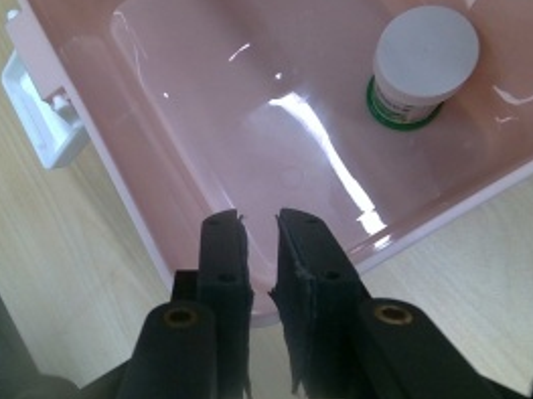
For my lab report, what is the width of the round white cap at pixel <428, 49>? (in inches)
Answer:
1.6
At what distance from the camera does the round white cap at pixel <428, 49> appear? (in inches)
Answer:
7.2
